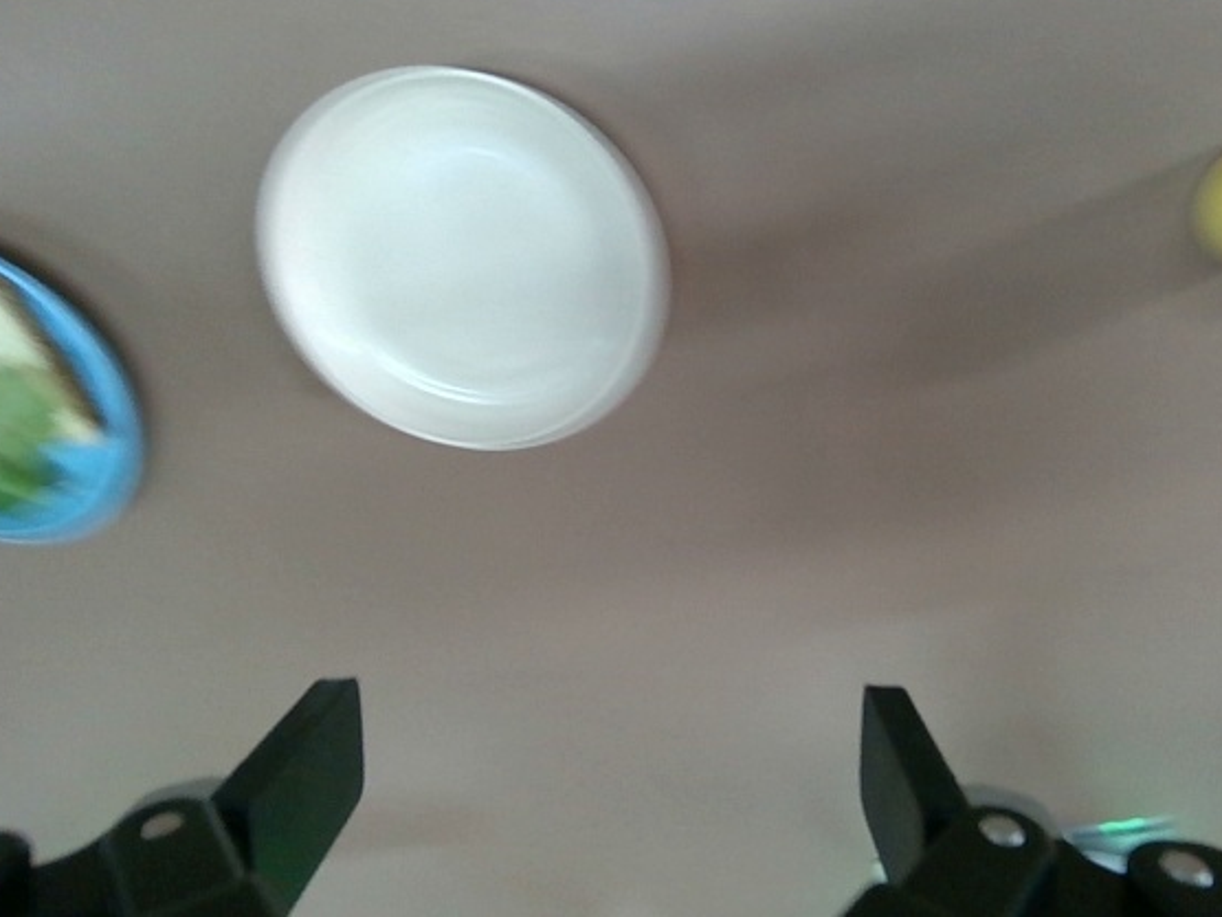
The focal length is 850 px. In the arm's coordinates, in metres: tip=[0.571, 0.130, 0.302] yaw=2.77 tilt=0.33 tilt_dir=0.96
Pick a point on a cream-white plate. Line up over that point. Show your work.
Cream-white plate: pixel (462, 245)
Spot straight below the gripper: (694, 256)
Error right in the picture ~ -0.120 m
Error up in the picture ~ 0.007 m
Picture right, in the arm's axes = (cos(yaw), sin(yaw)) = (cos(2.77), sin(2.77)) = (-0.932, 0.363)
Picture up, in the arm's axes = (-sin(yaw), cos(yaw)) = (-0.363, -0.932)
Move = error right * picture right + error up * picture up = -0.120 * (-0.932, 0.363) + 0.007 * (-0.363, -0.932) = (0.109, -0.050) m
New position = tip + move = (0.571, 0.130) + (0.109, -0.050) = (0.680, 0.080) m
Length of the move = sqrt(0.109**2 + (-0.050)**2) = 0.120 m
Lined up already (within 0.02 m)? 0.120 >= 0.02, so no
